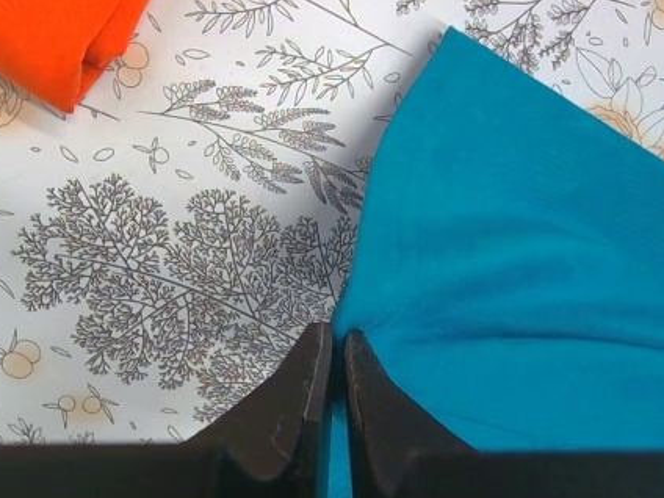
- lens-to-pixel [147, 306] distance: 23.1 cm
- depth reading for pixel [386, 141]: 23.7 cm
- pixel [171, 489] depth from viewpoint: 3.2 cm
- depth of pixel [88, 243]: 22.6 cm
- distance from pixel [406, 431] to pixel [147, 306]: 16.8 cm
- farthest of pixel [447, 204] and pixel [406, 431]: Pixel [447, 204]
- pixel [245, 16] z-depth: 23.1 cm
